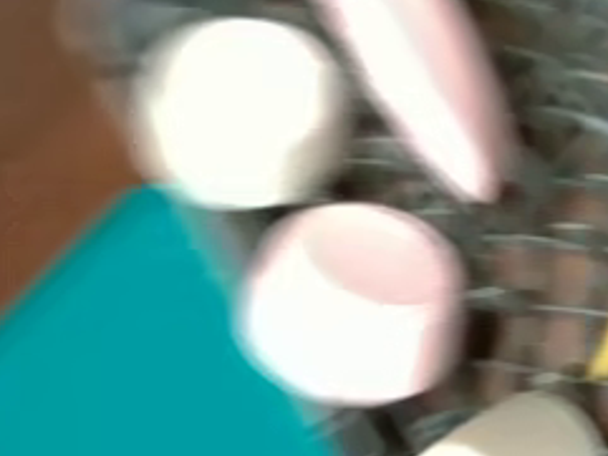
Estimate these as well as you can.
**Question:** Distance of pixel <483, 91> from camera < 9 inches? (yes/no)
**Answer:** No.

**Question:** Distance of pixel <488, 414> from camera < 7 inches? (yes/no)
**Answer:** No.

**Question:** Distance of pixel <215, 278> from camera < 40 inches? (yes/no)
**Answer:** Yes.

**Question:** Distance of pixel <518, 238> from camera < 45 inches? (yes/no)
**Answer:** Yes.

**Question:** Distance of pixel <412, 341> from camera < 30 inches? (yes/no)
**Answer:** Yes.

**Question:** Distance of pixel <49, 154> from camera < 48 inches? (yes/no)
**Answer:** Yes.

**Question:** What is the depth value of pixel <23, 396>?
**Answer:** 27.1 inches.

